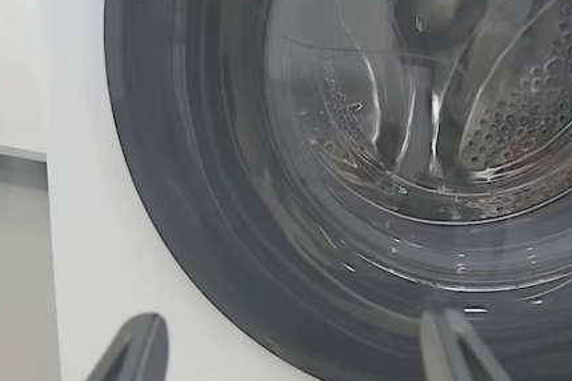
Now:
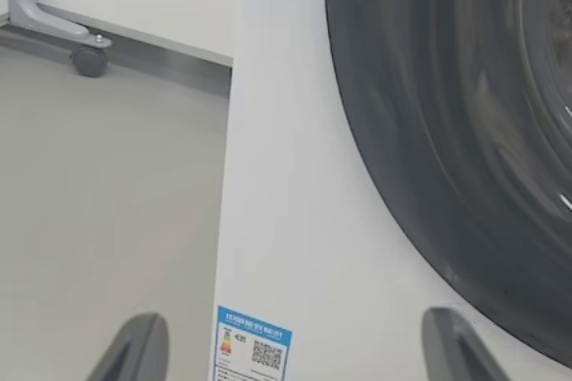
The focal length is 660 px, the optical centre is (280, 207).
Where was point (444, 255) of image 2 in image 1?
[259, 324]
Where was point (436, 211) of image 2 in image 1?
[241, 285]
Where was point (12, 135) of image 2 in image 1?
out of view
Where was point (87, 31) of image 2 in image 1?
out of view
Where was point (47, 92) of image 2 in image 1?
out of view
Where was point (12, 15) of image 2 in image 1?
out of view
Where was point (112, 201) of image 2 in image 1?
out of view
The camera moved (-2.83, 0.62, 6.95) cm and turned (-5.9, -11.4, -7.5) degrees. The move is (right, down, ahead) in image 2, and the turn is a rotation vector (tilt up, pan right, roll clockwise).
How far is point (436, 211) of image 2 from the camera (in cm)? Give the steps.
Same point in image 1: (241, 285)
Lens distortion: small
Corrected for the turn = (241, 285) rotated by (5.9, 11.4, 7.5) degrees = (367, 220)
Disparity in x = 367 − 436 = -69 px
Pixels from centre = 367 − 280 = 87 px
Depth = (focal length × move right − pixels from centre × move ahead) ÷ disparity = (660 × (-2.83) − 87 × 6.95) ÷ (-69) = (-1867.8 − 604.65) ÷ (-69) = -2472.45 ÷ (-69) = 35.8 cm
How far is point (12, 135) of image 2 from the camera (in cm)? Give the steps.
Same point in image 1: out of view, so can't triangulate
Estimated depth ≈ 84.9 cm
